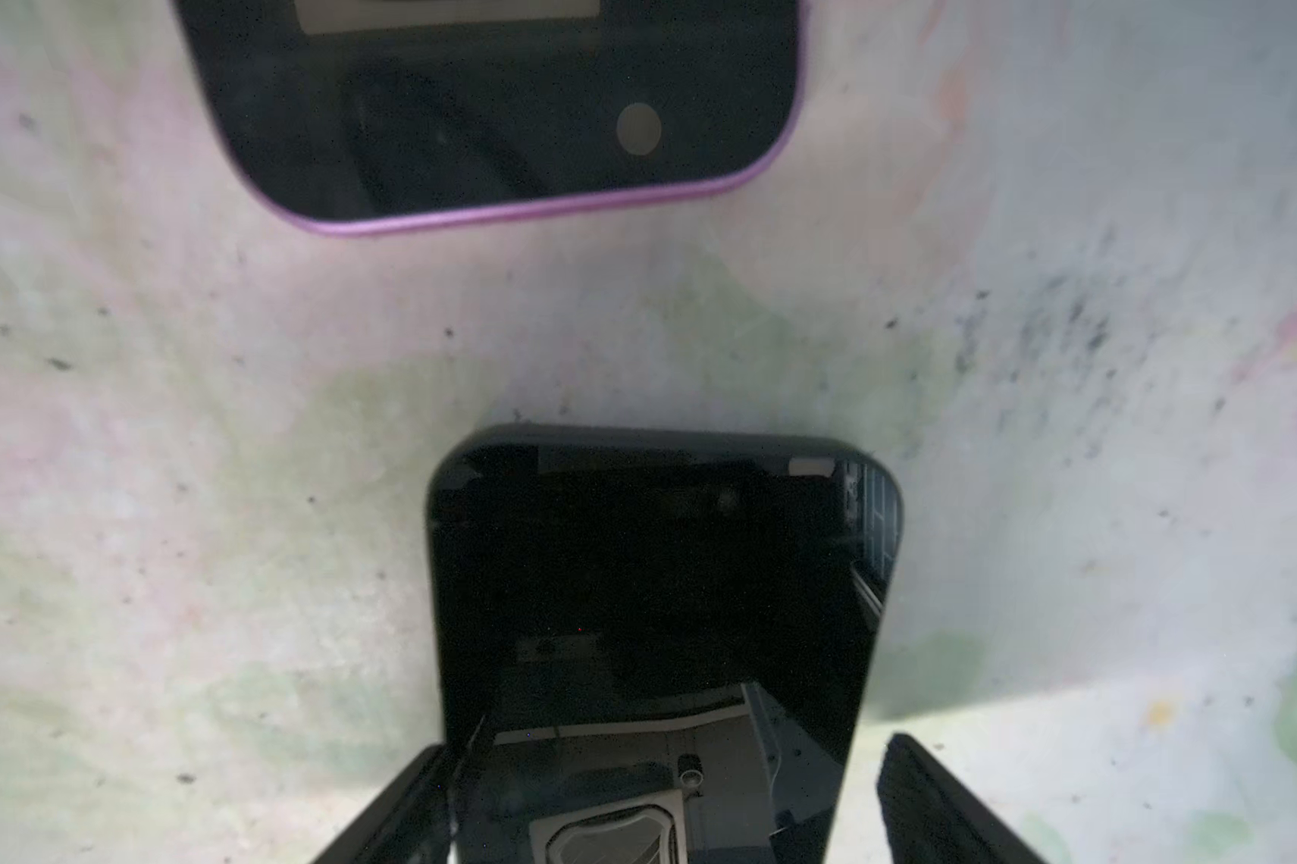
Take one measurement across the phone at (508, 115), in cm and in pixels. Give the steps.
True span ≈ 6.9 cm
Opposite edges: (211, 115), (793, 115)
Apparent span = 793 − 211 = 582 px
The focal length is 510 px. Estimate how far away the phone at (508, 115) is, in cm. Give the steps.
Depth = focal length × true span ÷ apparent span = 510 × 6.9 ÷ 582 = 6.0 cm
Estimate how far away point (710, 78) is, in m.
0.062
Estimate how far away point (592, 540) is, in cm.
8.2
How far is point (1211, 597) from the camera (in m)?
0.103
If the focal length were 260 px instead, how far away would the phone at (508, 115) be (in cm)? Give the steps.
Depth = focal length × true span ÷ apparent span = 260 × 6.9 ÷ 582 = 3.1 cm
